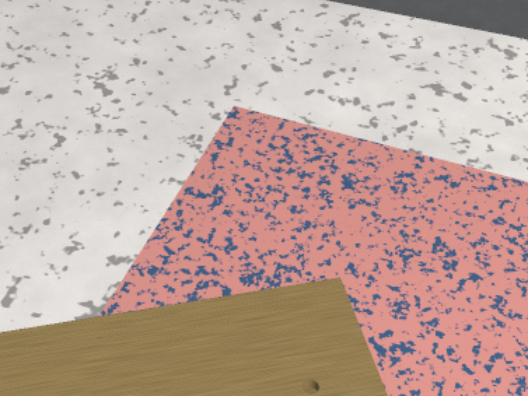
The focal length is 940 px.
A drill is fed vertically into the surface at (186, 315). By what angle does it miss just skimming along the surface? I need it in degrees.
roughly 90°

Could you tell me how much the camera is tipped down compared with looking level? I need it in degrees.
roughly 44°

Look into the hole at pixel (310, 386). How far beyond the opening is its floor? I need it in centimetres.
roughly 0.5cm

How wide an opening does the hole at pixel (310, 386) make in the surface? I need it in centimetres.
roughly 0.7cm

